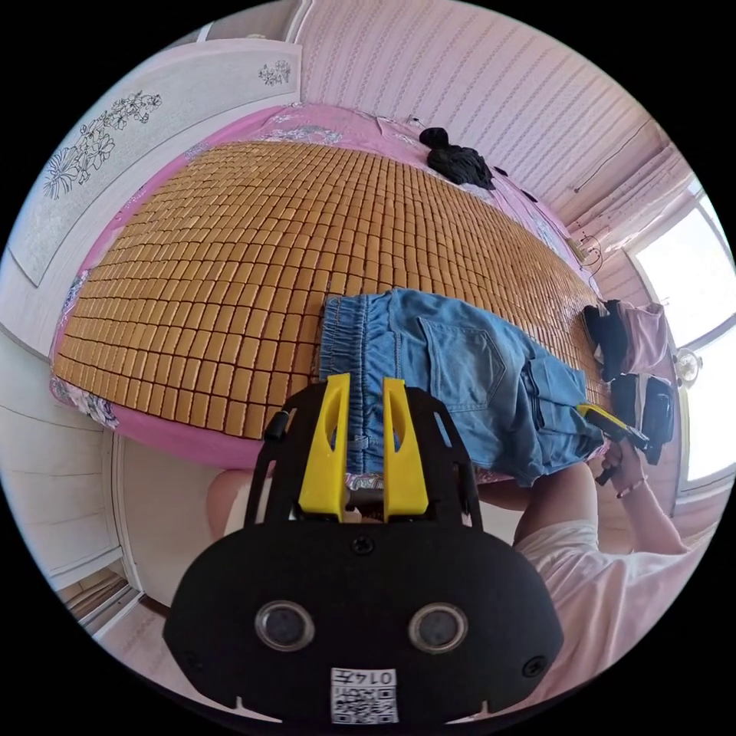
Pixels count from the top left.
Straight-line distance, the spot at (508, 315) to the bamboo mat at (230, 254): 564 mm.
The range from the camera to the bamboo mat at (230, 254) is 274 mm.
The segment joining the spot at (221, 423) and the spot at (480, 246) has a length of 668 mm.
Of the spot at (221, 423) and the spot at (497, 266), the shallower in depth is the spot at (221, 423).
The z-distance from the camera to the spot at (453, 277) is 389 mm.
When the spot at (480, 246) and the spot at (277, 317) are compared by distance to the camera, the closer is the spot at (277, 317).
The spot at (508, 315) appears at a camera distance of 418 mm.
